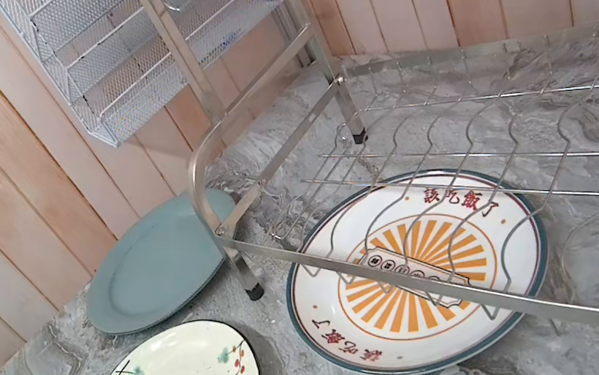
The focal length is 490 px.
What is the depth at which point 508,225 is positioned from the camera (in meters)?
0.43

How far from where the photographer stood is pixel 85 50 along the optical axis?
0.62 metres

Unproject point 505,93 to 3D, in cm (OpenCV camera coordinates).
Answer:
(20.9, -9.1, 55.9)

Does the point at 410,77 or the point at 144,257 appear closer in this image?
the point at 144,257

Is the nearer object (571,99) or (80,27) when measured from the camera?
(571,99)

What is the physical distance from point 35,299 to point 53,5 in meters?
0.42

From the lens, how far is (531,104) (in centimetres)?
53.5

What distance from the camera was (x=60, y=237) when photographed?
0.73 meters

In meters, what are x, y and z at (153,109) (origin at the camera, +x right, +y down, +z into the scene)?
(-0.206, -0.101, 0.653)

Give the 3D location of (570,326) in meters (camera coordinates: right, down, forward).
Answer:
(0.171, 0.085, 0.352)

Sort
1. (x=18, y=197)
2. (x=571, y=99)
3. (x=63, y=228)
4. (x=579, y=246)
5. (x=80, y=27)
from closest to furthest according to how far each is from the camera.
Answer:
(x=579, y=246)
(x=571, y=99)
(x=80, y=27)
(x=18, y=197)
(x=63, y=228)

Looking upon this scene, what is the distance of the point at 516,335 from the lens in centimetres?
36.2

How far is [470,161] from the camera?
1.688 ft

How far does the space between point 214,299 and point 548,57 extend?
0.43m

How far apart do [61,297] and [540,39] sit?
2.431ft

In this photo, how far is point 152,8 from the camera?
1.406 feet

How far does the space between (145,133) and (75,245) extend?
0.21 meters

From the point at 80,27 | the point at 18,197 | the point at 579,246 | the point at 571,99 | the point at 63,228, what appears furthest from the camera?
the point at 63,228

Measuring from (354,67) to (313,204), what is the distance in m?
0.26

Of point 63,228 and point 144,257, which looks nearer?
point 144,257

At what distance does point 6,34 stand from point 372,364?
24.48 inches

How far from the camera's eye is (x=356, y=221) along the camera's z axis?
20.23 inches

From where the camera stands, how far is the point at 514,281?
0.39 meters
